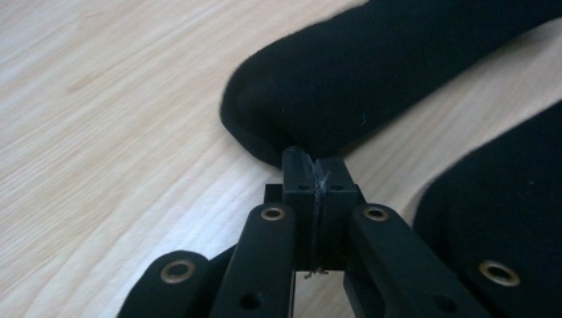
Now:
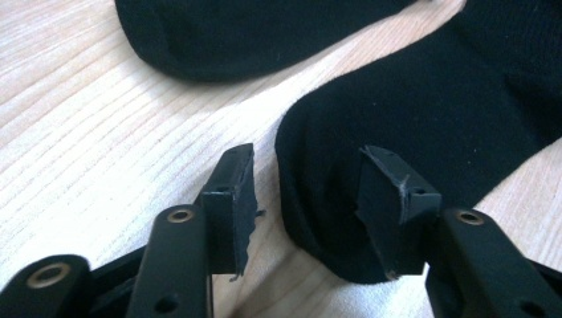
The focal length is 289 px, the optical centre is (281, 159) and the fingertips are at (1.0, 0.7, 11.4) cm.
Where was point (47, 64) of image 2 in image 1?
[185, 160]
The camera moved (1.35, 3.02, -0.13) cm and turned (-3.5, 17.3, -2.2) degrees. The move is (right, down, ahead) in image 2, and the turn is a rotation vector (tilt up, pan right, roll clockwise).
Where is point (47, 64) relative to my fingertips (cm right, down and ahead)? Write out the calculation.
Same point in image 1: (185, 160)
Lens distortion: small
Without the rotation = (185, 160) rotated by (3.5, -17.3, 2.2) degrees = (74, 135)
Disparity in y = 135 - 64 = 71 px
Pixels from centre = 135 - 159 = -24 px
Depth = (focal length * move down - pixels from centre * move ahead) / disparity = (289 * 3.02 - (-24) * (-0.13)) / 71 = (872.78 - 3.12) / 71 = 869.66 / 71 = 12.2 cm
Right of the camera: about -10.0 cm
Down from the camera: about -4.1 cm
From the fingertips = (right, down, depth) - fingertips = (-10.0, -4.1, 12.2) - (1.0, 0.7, 11.4) = (-11.0, -4.8, 0.8) cm
Between the fingers? no
